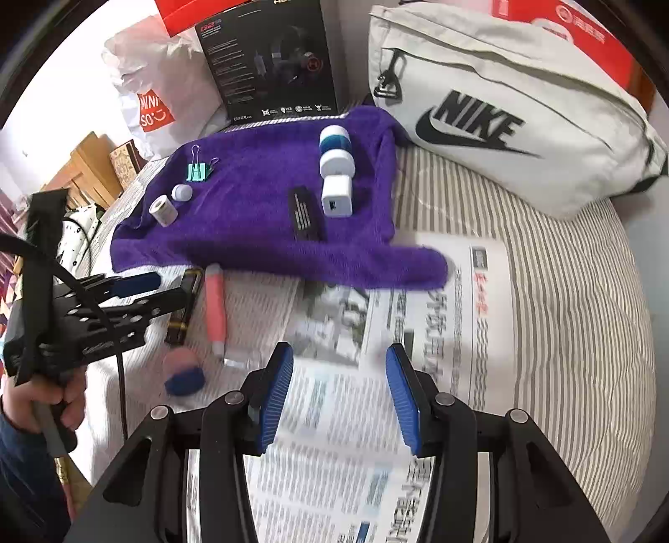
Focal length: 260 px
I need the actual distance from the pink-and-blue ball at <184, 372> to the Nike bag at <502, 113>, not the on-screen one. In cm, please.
36.0 centimetres.
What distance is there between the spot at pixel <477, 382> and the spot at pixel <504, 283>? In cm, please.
8.2 centimetres.
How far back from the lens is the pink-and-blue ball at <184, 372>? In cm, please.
16.3 centimetres.
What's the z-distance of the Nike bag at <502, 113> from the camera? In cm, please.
16.9 centimetres.
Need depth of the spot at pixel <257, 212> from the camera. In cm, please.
25.2 centimetres.
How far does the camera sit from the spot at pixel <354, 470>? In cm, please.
13.4 centimetres.
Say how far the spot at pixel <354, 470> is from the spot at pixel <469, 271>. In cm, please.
17.0 centimetres.
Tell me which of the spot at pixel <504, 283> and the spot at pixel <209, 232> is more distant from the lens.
The spot at pixel <209, 232>.
